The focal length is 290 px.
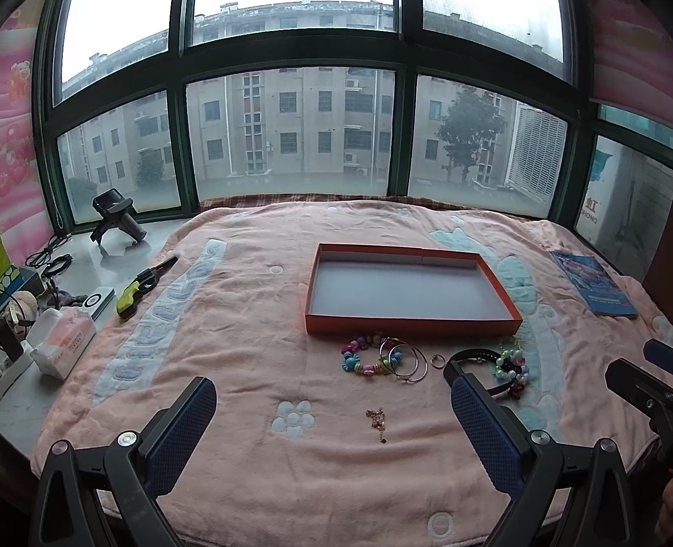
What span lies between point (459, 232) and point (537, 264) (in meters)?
0.207

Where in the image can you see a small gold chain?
[376, 420]

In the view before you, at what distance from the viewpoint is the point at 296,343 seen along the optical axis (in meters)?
0.335

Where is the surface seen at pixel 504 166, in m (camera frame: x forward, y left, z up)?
(0.728, -0.521, 0.341)

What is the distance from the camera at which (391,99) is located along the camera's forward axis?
0.638 metres

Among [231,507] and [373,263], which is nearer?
[231,507]

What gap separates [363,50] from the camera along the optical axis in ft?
1.760

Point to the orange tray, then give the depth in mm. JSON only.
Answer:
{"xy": [410, 327], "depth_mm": 336}

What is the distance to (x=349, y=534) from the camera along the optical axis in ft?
0.490

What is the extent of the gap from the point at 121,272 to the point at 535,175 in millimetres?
1218

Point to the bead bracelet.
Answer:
[361, 364]

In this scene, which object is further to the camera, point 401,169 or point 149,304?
point 401,169

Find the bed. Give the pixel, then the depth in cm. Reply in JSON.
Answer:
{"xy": [239, 342], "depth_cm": 33.3}

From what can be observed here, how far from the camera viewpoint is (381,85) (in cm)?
61.5

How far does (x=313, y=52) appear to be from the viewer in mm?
539

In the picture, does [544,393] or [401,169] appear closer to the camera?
[544,393]

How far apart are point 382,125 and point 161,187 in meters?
0.670

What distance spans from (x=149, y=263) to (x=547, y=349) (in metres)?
0.776

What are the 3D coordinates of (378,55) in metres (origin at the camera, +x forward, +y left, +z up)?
(0.543, -0.104, 0.540)

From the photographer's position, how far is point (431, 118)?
2.170 feet

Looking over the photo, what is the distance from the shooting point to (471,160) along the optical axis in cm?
72.5
